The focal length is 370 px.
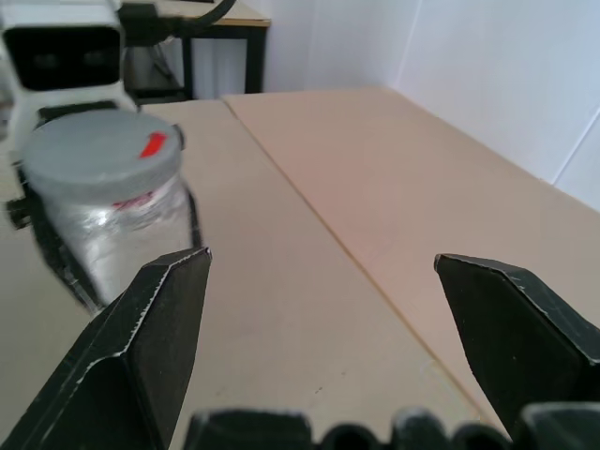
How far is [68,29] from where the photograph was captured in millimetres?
143

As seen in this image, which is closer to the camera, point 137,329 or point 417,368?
point 137,329

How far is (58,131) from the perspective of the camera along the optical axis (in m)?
0.13

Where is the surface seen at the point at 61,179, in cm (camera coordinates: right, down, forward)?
(-7.1, -1.3, 11.1)

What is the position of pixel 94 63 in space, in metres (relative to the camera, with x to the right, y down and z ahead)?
(-0.088, -0.070, 0.160)

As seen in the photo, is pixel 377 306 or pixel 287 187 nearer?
pixel 377 306

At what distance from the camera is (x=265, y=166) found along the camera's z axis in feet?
1.71

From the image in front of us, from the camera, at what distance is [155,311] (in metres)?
0.07

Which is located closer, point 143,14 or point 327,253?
point 143,14

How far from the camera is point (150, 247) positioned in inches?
5.28

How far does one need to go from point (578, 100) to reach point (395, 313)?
1.548 feet

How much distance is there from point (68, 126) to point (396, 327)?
0.29 metres

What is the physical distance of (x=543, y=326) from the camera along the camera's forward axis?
0.06 meters

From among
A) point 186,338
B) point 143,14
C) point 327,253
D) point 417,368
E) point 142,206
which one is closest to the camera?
point 186,338

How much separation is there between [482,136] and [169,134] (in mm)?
700

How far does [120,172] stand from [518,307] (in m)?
0.11

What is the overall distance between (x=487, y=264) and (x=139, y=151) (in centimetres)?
11.1

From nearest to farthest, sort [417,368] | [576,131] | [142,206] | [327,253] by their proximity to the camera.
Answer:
[142,206] < [417,368] < [327,253] < [576,131]

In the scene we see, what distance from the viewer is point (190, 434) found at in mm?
48

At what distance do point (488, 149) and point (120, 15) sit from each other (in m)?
0.69

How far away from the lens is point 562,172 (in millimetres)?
583

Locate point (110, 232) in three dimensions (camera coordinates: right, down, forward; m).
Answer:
(-0.062, 0.003, 0.124)

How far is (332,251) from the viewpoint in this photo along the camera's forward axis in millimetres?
396
